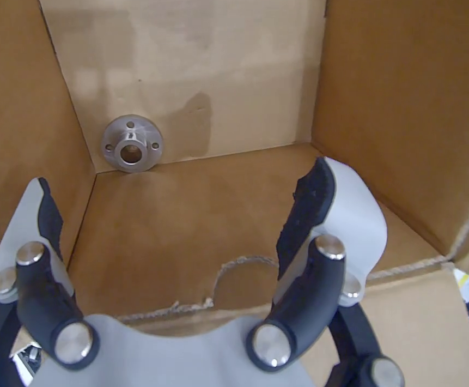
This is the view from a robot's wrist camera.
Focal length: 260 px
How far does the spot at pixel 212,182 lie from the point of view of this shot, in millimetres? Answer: Estimated at 234 millimetres.
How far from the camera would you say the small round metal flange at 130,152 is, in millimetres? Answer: The depth is 233 millimetres.
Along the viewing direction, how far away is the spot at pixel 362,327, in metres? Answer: That's 0.084 metres.
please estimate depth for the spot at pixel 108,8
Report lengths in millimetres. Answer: Approximately 161 millimetres.
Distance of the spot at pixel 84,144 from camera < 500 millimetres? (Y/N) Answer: Y
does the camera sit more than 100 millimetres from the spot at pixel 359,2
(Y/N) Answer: Y
